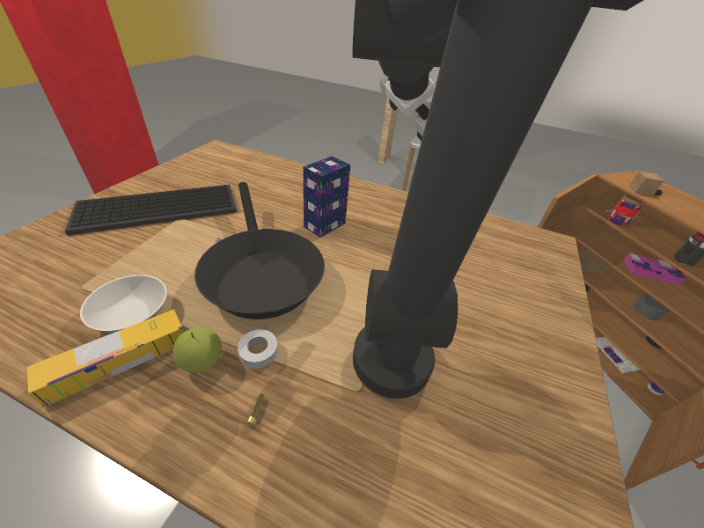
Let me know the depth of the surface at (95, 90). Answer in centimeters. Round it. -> Somewhere near 167 centimetres.
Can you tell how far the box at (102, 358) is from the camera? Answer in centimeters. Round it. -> 46 centimetres or so.
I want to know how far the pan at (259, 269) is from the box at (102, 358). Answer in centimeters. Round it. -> About 29 centimetres apart.
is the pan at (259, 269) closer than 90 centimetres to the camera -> Yes
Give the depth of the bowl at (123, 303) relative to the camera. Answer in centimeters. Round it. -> I'd say 58 centimetres.
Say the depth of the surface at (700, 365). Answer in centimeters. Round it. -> The surface at (700, 365) sits about 112 centimetres away.
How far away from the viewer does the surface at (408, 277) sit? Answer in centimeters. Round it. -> Maybe 35 centimetres.
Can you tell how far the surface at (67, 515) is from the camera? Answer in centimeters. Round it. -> Close to 89 centimetres.
